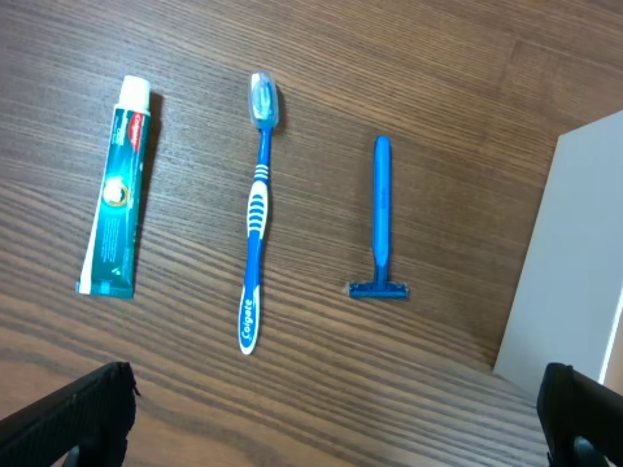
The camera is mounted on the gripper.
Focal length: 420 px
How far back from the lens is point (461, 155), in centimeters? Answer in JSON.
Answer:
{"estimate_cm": 30.3}
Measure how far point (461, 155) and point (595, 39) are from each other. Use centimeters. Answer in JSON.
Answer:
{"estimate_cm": 14.4}
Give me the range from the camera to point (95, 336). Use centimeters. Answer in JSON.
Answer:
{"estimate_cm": 29.1}
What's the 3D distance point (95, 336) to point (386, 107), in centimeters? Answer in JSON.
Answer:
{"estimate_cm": 25.6}
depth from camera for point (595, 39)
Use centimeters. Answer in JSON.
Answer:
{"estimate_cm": 31.1}
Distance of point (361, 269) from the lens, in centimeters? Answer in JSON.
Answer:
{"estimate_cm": 29.8}
